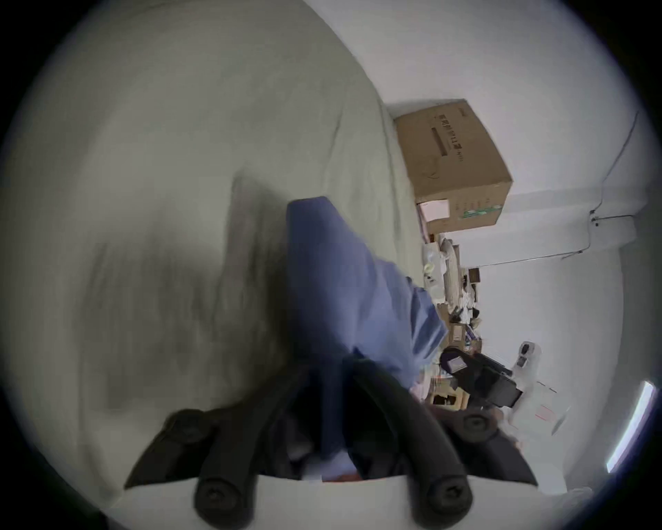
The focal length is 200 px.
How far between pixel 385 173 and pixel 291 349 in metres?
0.38

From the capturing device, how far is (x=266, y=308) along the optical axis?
9.9 cm

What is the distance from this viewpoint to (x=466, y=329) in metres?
1.42

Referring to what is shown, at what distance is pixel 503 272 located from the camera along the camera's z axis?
6.721 ft

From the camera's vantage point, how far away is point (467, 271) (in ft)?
7.84

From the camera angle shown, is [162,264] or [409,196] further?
[409,196]

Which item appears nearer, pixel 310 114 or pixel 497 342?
pixel 310 114

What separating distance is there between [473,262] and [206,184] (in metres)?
2.99

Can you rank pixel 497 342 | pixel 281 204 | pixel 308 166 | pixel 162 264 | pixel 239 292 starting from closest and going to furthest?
1. pixel 162 264
2. pixel 239 292
3. pixel 281 204
4. pixel 308 166
5. pixel 497 342

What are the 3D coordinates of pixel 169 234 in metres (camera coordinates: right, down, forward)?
(-0.065, -0.013, 0.061)

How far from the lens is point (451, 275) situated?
3.847ft

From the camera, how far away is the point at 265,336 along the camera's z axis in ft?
0.31

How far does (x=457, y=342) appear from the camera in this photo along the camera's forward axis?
1.40 metres

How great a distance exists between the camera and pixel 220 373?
7.0 cm

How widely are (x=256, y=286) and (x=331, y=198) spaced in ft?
0.36

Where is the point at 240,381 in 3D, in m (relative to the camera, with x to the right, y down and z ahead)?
(-0.044, 0.056, 0.077)

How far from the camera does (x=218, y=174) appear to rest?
82 millimetres

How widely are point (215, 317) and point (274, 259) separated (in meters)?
0.05

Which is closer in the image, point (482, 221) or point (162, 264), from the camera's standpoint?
point (162, 264)

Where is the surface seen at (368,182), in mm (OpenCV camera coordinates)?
(54, -122, 266)

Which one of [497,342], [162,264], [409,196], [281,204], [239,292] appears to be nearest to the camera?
[162,264]

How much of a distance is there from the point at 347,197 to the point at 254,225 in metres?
0.13

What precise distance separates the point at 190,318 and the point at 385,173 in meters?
0.41
